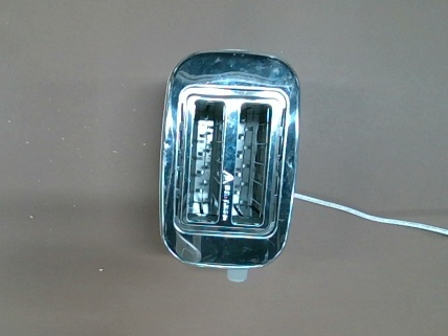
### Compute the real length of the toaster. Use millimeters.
244

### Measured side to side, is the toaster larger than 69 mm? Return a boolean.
true

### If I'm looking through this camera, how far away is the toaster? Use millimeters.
462

